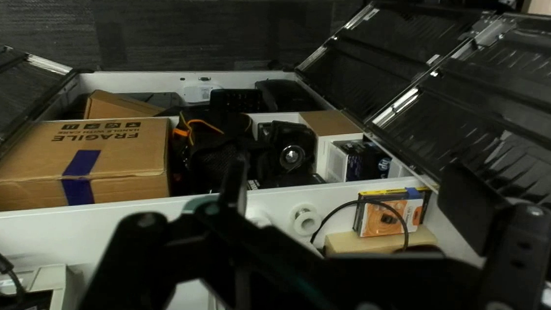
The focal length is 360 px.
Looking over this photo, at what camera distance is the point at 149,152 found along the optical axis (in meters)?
0.699

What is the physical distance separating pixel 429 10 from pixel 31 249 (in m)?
1.004

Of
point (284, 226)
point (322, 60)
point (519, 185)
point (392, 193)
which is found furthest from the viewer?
point (322, 60)

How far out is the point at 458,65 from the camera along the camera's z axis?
71.5 centimetres

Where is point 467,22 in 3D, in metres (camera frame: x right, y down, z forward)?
(0.413, -0.285, 0.772)

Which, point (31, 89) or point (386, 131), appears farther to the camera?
point (31, 89)

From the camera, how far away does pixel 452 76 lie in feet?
2.324

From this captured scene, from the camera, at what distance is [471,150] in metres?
0.576

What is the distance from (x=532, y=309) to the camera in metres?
0.068

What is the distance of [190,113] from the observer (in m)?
0.785

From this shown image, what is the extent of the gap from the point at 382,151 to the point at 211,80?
596 millimetres

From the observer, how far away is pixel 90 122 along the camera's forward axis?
2.726ft

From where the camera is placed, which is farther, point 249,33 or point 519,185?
point 249,33

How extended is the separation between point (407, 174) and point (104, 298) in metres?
0.646

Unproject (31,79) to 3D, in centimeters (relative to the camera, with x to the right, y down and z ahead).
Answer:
(-65.7, -20.2, 96.8)

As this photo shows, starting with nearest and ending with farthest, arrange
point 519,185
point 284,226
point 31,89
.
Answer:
point 519,185
point 284,226
point 31,89

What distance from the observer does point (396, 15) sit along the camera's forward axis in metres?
0.996

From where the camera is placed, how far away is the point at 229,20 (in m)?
1.178

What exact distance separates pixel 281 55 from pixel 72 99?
670mm

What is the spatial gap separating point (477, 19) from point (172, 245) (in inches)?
33.31

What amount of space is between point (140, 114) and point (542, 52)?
0.827 m

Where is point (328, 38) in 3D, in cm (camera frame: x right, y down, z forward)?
(17.2, -37.6, 115.9)

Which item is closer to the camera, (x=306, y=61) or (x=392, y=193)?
(x=392, y=193)
